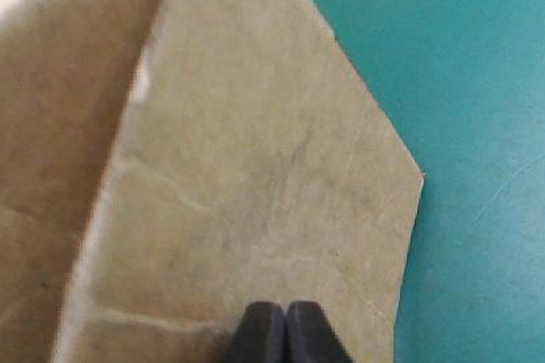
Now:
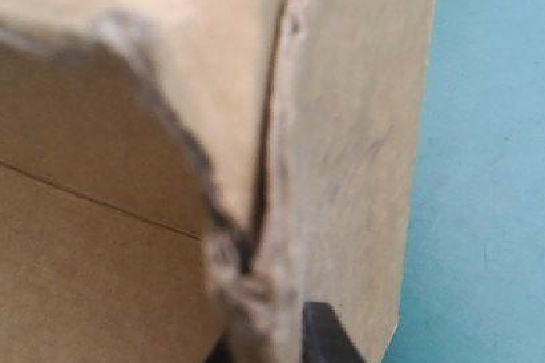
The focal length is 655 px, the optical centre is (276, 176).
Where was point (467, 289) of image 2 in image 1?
[530, 275]
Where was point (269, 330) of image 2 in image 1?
moved
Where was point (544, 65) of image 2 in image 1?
out of view
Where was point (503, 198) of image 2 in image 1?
out of view
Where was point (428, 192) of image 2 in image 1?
[498, 157]
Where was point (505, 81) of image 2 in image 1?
out of view
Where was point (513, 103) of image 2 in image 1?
out of view
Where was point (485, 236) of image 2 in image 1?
out of view
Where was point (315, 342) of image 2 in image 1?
on the gripper
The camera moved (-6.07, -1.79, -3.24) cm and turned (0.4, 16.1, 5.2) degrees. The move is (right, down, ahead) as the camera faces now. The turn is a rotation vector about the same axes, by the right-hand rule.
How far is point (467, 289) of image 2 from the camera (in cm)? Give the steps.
Same point in image 1: (530, 275)
Lens distortion: small
With the camera's turn undone = (530, 275) rotated by (-0.4, -16.1, -5.2) degrees = (342, 259)
Disparity in x = 342 - 467 = -125 px
Pixels from centre = 342 - 276 = 66 px
Depth = (focal length * move right - pixels from centre * move ahead) / disparity = (655 * (-6.07) - 66 * (-3.24)) / (-125) = (-3975.85 - (-213.84)) / (-125) = -3762.01 / (-125) = 30.1 cm
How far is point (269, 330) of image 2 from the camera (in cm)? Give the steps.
Same point in image 1: it moved, so can't triangulate
Depth ≈ 9.2 cm
